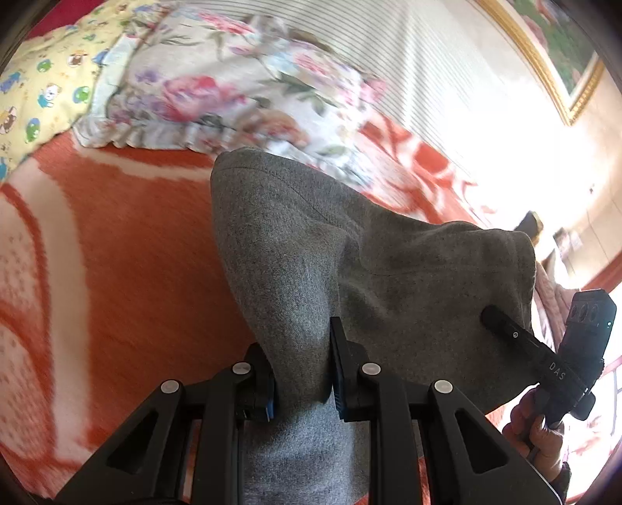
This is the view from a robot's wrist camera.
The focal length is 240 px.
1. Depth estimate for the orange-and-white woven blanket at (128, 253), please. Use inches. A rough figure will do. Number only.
7
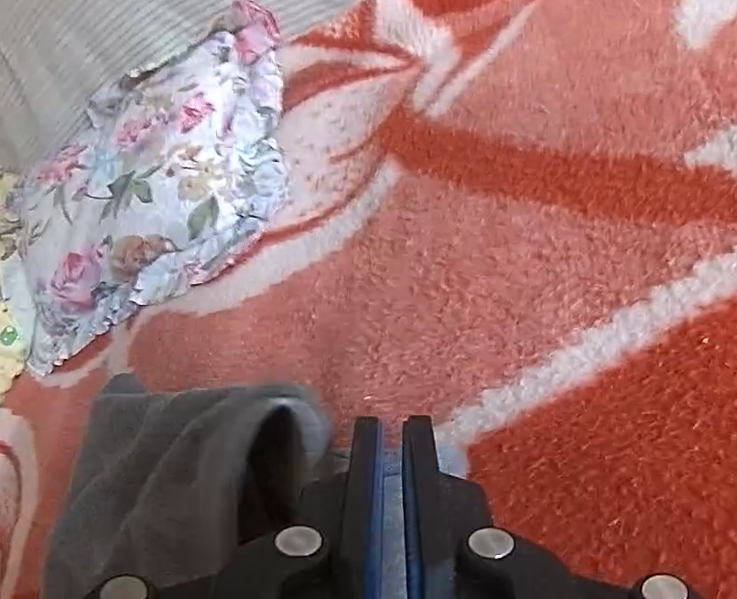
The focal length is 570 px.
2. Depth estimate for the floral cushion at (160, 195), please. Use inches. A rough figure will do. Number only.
20
